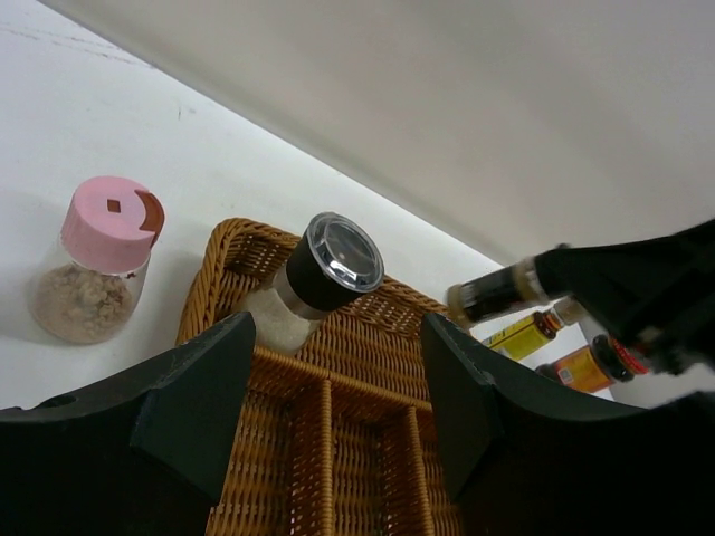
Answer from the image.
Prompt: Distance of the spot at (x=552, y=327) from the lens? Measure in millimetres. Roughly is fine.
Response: ~487mm.

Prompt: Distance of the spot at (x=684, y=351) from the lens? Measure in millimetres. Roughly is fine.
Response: ~242mm.

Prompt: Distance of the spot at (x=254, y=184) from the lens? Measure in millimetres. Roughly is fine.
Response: ~494mm.

